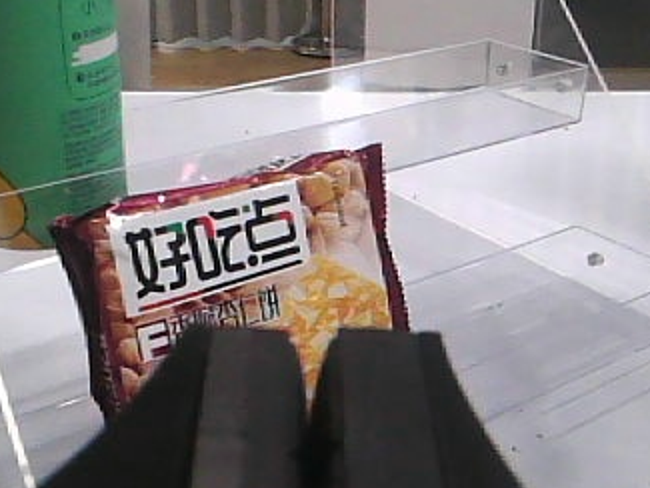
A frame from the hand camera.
Operator: distance from the spot at 481,255 to the spot at 129,413? [mm] A rough figure will do.
Robot: Straight line: 521 mm.
Operator: Can you measure the spot at 551,421 to the spot at 593,137? [mm] A rough figure will do.
Robot: Close to 409 mm.
Operator: How far is the spot at 551,421 from me, looking through this camera? [mm] A rough figure will do.
Robot: Estimated at 451 mm.
Operator: Does the spot at 593,137 lie farther from the camera than the spot at 381,171? Answer yes or no.
Robot: Yes.
Operator: quick q: the spot at 481,255 under 800 mm from the cam? Answer yes or no.
Robot: Yes.
